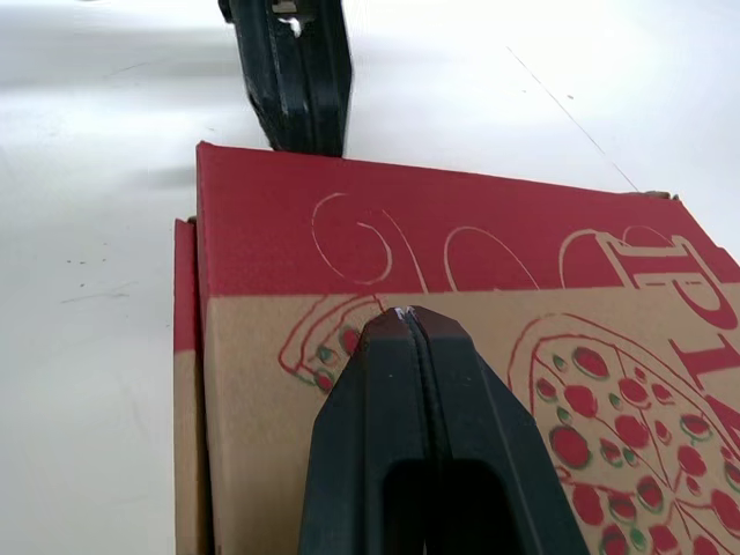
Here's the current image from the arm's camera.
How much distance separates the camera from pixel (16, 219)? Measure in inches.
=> 7.4 in
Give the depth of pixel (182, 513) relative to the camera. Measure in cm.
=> 8.4 cm
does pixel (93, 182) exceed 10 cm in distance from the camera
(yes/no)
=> yes
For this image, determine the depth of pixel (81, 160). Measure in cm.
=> 21.2 cm
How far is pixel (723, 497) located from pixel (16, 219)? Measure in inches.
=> 10.4 in
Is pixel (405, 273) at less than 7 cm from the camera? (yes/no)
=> no
